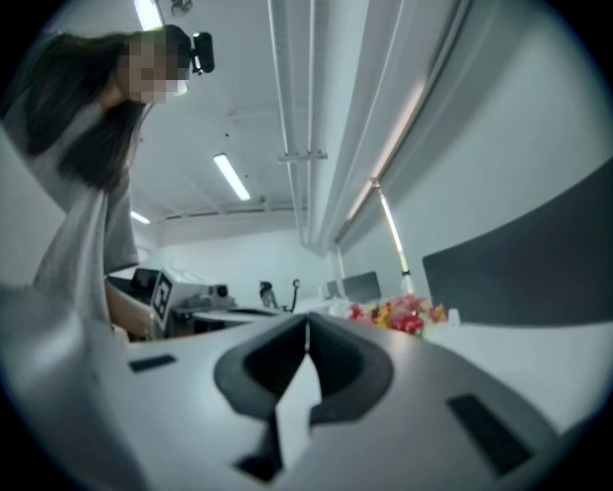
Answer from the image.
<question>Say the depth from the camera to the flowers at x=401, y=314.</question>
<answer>16.6 cm</answer>
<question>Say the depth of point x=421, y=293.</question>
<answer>78.7 cm</answer>
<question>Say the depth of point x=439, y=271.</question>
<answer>37.3 cm</answer>
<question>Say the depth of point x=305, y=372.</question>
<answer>35.1 cm</answer>
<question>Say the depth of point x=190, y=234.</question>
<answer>375.5 cm</answer>
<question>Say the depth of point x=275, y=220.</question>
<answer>400.4 cm</answer>
